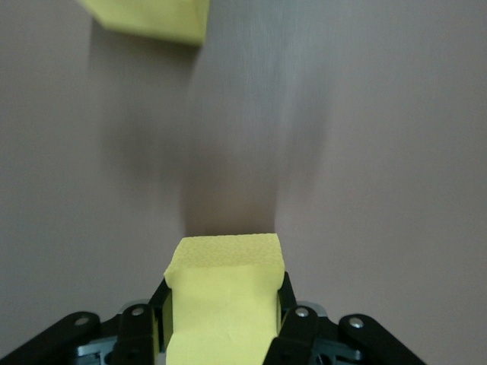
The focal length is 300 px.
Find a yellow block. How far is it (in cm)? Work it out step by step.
Location: (224, 279)
Edge pixels: (173, 299), (277, 299)
Span in pixels = 277 - 173 = 104 px
Physical span ~ 4.6 cm
Distance = focal length * physical span / span in pixels = 300 * 4.6 / 104 = 13.3 cm
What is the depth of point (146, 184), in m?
0.20
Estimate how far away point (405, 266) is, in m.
0.21
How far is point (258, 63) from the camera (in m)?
0.19
